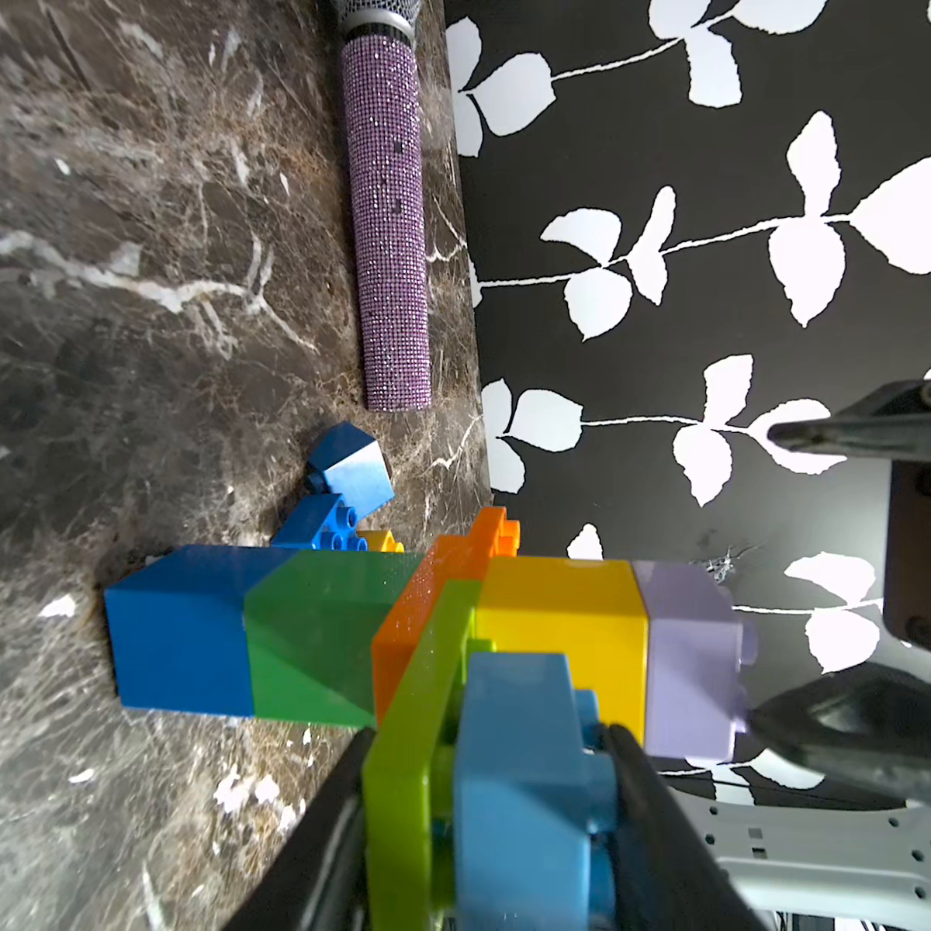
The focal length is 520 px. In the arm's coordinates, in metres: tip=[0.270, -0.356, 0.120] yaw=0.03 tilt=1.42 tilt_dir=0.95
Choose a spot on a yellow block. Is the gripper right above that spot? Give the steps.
Yellow block: at (555, 606)
Spot straight below the gripper: (25, 741)
Gap right in the picture ≈ 0.015 m
Gap up in the picture ≈ 0.025 m
Picture right, in the arm's axes = (cos(yaw), sin(yaw)) = (cos(0.03), sin(0.03)) = (1.000, 0.030)
Picture up, in the arm's axes = (-sin(yaw), cos(yaw)) = (-0.030, 1.000)
Move = gap right × picture right + gap up × picture up = 0.015 × (1.000, 0.030) + 0.025 × (-0.030, 1.000) = (0.014, 0.025) m
New position = tip + move = (0.270, -0.356) + (0.014, 0.025) = (0.284, -0.331) m
Distance to move = √(0.014² + 0.025²) = 0.029 m
Lined up (within 0.02 m)? 0.029 ≥ 0.02, so no
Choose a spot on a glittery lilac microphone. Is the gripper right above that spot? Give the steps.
Glittery lilac microphone: at (379, 69)
Spot straight below the gripper: (25, 741)
Gap right in the picture ≈ 0.045 m
Gap up in the picture ≈ 0.290 m
Picture right, in the arm's axes = (cos(yaw), sin(yaw)) = (cos(0.03), sin(0.03)) = (1.000, 0.030)
Picture up, in the arm's axes = (-sin(yaw), cos(yaw)) = (-0.030, 1.000)
Move = gap right × picture right + gap up × picture up = 0.045 × (1.000, 0.030) + 0.290 × (-0.030, 1.000) = (0.036, 0.291) m
New position = tip + move = (0.270, -0.356) + (0.036, 0.291) = (0.306, -0.065) m
Distance to move = √(0.036² + 0.291²) = 0.293 m
Lined up (within 0.02 m)? 0.293 ≥ 0.02, so no
